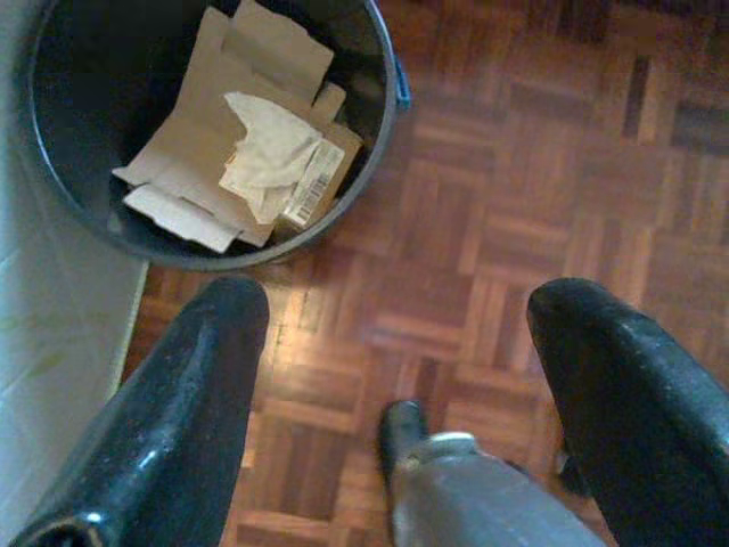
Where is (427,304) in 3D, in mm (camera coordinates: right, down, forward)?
(85, 42, 653)

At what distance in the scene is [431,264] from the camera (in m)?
0.656

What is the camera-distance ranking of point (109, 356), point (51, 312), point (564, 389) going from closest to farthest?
1. point (564, 389)
2. point (51, 312)
3. point (109, 356)

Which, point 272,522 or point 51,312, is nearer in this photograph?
point 51,312

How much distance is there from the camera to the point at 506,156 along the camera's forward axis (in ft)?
2.191

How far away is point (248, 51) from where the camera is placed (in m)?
0.498

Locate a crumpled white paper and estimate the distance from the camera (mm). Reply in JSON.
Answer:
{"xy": [272, 148], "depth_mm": 515}

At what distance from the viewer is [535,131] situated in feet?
2.201

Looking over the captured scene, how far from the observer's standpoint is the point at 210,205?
0.477 metres

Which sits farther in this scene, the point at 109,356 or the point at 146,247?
the point at 109,356

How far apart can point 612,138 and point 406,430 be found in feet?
1.671

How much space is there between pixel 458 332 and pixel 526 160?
10.56 inches

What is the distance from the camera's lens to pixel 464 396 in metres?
0.646

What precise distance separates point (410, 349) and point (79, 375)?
16.18 inches

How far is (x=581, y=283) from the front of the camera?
0.089 m

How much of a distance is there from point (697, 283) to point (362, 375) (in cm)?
49.6

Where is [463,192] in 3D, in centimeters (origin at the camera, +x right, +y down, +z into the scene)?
(13.7, -12.0, 66.4)

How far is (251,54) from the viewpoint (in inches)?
19.64
